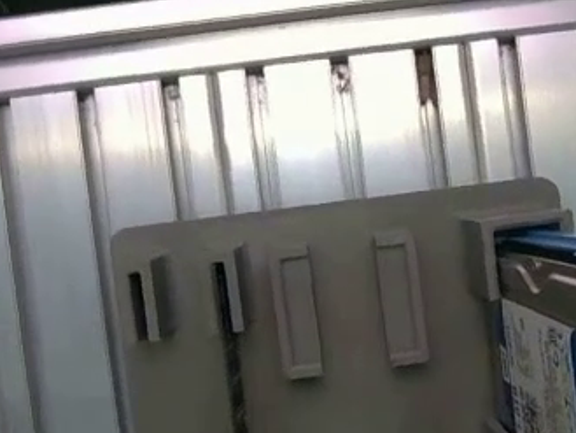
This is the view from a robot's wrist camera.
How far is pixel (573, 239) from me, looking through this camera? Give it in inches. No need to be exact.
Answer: 9 in
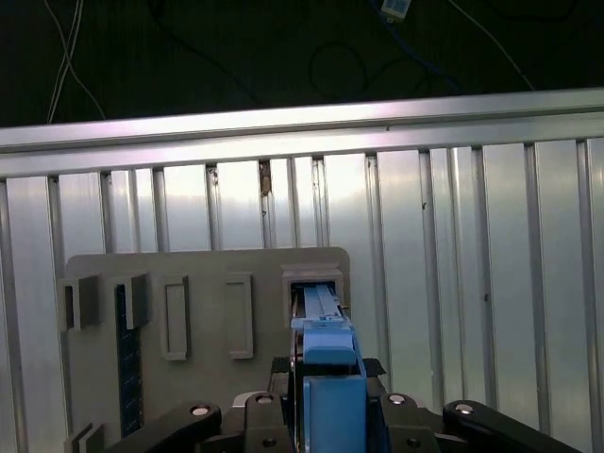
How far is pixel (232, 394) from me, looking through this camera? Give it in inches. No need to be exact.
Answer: 11 in
